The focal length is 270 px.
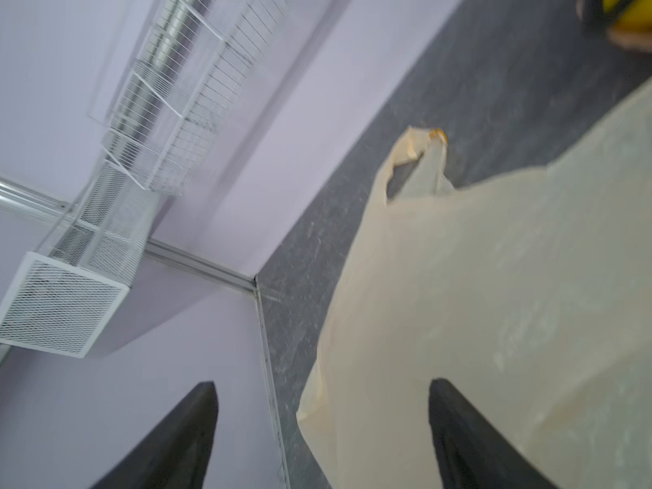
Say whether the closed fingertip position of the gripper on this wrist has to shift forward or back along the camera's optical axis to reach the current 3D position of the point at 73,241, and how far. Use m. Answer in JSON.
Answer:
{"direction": "forward", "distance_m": 0.240}

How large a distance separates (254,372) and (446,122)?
572mm

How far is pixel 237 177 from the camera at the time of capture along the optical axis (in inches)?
24.02

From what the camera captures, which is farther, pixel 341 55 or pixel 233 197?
pixel 233 197

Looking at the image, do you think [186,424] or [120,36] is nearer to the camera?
[186,424]

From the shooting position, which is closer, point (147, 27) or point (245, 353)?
point (147, 27)

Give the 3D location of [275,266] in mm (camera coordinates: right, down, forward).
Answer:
(-124, 51, 668)

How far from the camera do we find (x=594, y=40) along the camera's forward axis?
32.3cm

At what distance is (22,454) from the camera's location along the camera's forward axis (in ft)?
0.987

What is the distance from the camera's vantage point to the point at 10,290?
29.6 centimetres

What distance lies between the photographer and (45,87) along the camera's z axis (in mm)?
423

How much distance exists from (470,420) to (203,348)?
0.573 metres

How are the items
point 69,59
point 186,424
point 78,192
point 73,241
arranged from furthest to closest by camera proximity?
point 78,192 → point 69,59 → point 73,241 → point 186,424

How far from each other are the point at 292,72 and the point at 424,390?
0.548 metres

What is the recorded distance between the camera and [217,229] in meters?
0.662

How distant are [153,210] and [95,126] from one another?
176 mm

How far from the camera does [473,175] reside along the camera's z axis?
370 millimetres

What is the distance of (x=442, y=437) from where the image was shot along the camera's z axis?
0.285 feet

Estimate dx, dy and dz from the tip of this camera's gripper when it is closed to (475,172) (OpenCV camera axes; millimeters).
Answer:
(200, -139, 275)

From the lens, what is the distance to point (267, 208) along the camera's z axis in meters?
0.667

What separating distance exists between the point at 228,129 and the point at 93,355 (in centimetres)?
43.8

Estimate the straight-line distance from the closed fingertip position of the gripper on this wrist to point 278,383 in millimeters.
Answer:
456

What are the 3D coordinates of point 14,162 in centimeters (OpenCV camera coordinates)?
(-55.3, -13.5, 46.5)

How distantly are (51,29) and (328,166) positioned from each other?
0.500m

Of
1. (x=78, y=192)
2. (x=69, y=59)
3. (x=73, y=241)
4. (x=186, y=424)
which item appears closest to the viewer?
(x=186, y=424)

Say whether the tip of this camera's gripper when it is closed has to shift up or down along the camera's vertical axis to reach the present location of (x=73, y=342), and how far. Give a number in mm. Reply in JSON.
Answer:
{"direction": "down", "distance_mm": 72}

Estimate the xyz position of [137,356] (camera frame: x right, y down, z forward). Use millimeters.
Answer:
(-321, 178, 456)
